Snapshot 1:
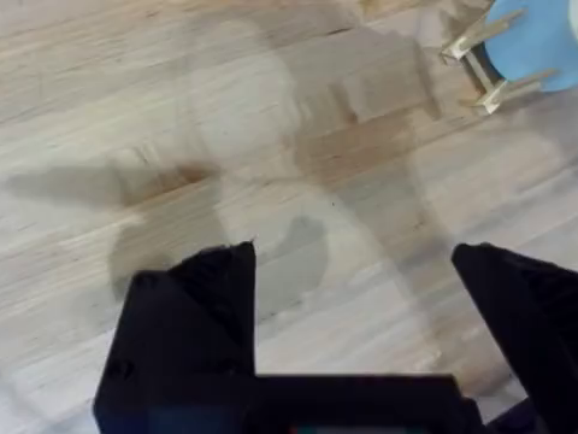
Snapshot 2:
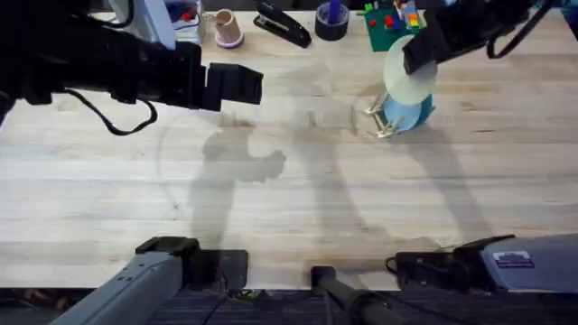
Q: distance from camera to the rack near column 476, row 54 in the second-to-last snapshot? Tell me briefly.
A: Looks like 489 mm.
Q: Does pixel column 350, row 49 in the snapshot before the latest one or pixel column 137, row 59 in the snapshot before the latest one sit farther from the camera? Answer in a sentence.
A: Pixel column 350, row 49 in the snapshot before the latest one sits farther back.
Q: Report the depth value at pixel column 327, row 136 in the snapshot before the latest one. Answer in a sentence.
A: I'd say 430 mm.
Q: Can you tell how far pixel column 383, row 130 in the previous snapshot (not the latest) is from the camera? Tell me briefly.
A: Close to 453 mm.
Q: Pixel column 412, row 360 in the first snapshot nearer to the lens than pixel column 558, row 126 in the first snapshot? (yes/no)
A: Yes
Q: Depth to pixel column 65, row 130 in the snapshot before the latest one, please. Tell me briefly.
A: 343 mm or so.
